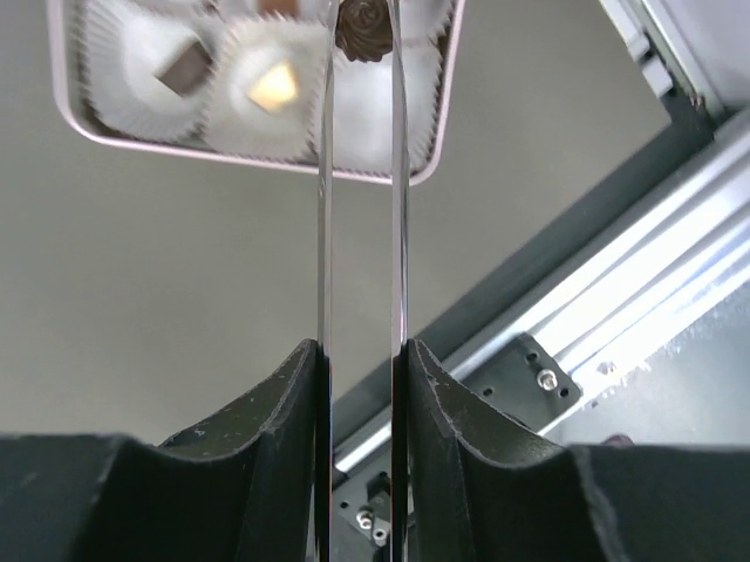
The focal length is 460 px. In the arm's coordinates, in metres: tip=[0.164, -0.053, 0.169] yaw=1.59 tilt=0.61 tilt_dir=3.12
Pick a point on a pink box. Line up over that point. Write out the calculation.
Pink box: pixel (66, 67)
Going straight down, the gripper lands at: (358, 253)
Offset right in the image ≈ -0.137 m
Offset up in the image ≈ 0.100 m
Image right, in the arm's axes = (cos(yaw), sin(yaw)) = (cos(1.59), sin(1.59)) = (-0.019, 1.000)
Image up, in the arm's axes = (-sin(yaw), cos(yaw)) = (-1.000, -0.019)
Move = offset right × image right + offset up × image up = -0.137 × (-0.019, 1.000) + 0.100 × (-1.000, -0.019) = (-0.097, -0.139) m
Goal = tip + move = (0.164, -0.053) + (-0.097, -0.139) = (0.067, -0.192) m
Length of the move = √((-0.097)² + (-0.139)²) = 0.169 m
Already lined up (within 0.02 m)? 0.169 ≥ 0.02, so no
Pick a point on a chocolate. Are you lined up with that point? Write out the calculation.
Chocolate: pixel (183, 75)
Going straight down, the gripper lands at: (358, 253)
Offset right in the image ≈ -0.095 m
Offset up in the image ≈ 0.103 m
Image right, in the arm's axes = (cos(yaw), sin(yaw)) = (cos(1.59), sin(1.59)) = (-0.019, 1.000)
Image up, in the arm's axes = (-sin(yaw), cos(yaw)) = (-1.000, -0.019)
Move = offset right × image right + offset up × image up = -0.095 × (-0.019, 1.000) + 0.103 × (-1.000, -0.019) = (-0.101, -0.097) m
Goal = tip + move = (0.164, -0.053) + (-0.101, -0.097) = (0.063, -0.150) m
Length of the move = √((-0.101)² + (-0.097)²) = 0.140 m
Lined up (within 0.02 m)? 0.140 ≥ 0.02, so no
